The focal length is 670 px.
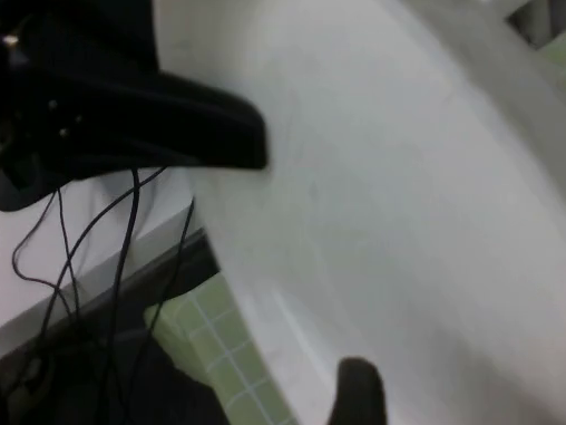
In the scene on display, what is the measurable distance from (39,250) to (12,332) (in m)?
0.097

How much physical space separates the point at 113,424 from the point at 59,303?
3.390ft

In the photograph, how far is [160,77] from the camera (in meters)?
0.176

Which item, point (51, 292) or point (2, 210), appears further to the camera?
point (2, 210)

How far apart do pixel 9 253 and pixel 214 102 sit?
0.659 m

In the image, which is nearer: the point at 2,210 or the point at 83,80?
the point at 83,80

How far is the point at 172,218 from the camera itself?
27.31 inches

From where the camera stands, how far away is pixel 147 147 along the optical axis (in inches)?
6.91

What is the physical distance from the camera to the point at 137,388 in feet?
5.460

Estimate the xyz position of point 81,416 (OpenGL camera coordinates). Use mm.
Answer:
(-495, -503, -1661)

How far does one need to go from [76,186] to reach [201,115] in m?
0.666

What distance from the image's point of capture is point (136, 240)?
0.691 meters

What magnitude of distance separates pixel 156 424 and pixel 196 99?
1.520 m

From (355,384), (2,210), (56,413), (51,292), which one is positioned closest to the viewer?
(355,384)

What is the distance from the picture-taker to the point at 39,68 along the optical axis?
0.170 m

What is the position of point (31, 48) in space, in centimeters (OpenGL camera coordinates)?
(-6.4, 4.2, -17.4)

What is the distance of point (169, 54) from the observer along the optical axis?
0.587 feet

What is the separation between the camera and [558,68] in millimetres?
643

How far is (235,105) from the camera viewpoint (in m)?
0.176

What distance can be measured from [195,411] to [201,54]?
58.00 inches

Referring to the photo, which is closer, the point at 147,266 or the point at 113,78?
the point at 113,78

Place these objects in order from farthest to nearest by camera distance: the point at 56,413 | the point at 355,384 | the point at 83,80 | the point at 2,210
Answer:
1. the point at 56,413
2. the point at 2,210
3. the point at 83,80
4. the point at 355,384

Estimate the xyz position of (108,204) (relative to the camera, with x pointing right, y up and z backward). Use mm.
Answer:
(-194, 9, -750)
